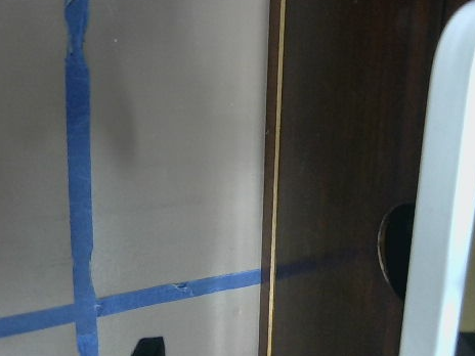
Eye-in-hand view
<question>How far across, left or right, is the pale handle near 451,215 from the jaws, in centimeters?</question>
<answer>3 cm right</answer>
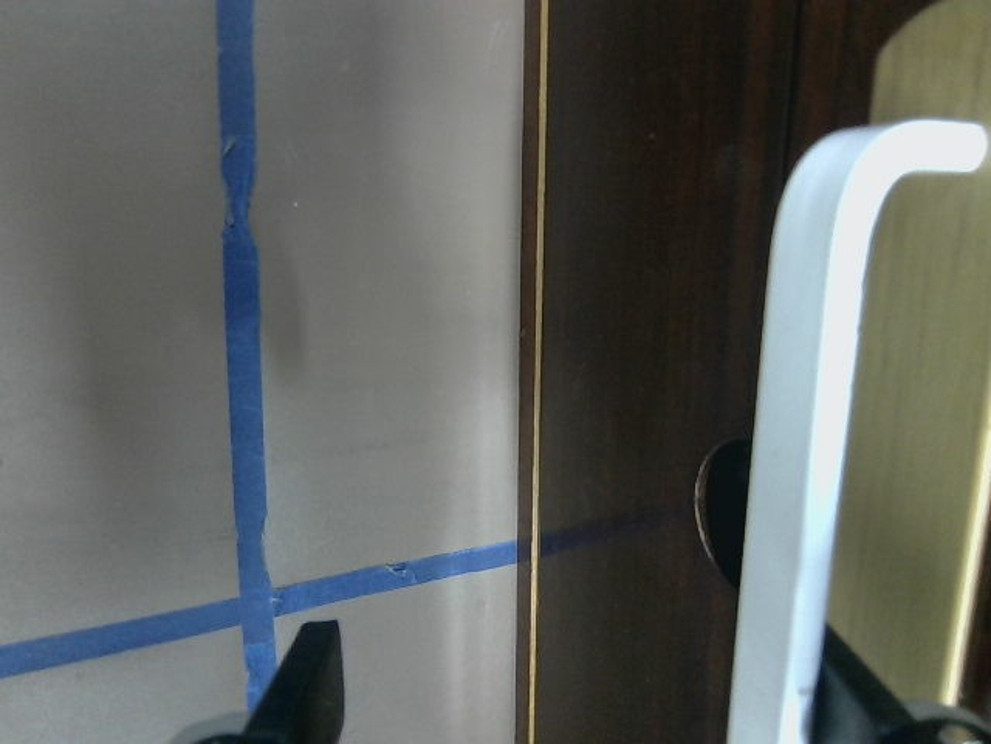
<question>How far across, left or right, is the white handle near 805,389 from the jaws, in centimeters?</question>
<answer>4 cm right</answer>
